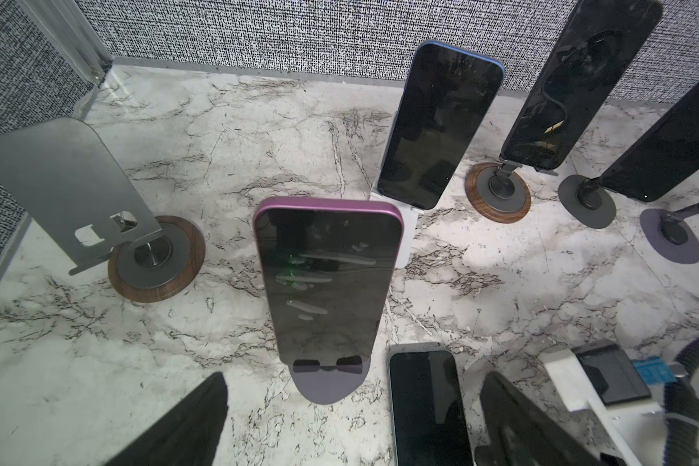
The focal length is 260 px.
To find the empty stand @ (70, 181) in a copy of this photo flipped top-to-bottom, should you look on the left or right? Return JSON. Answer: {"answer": "left"}
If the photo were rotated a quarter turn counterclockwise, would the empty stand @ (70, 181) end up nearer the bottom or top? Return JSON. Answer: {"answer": "bottom"}
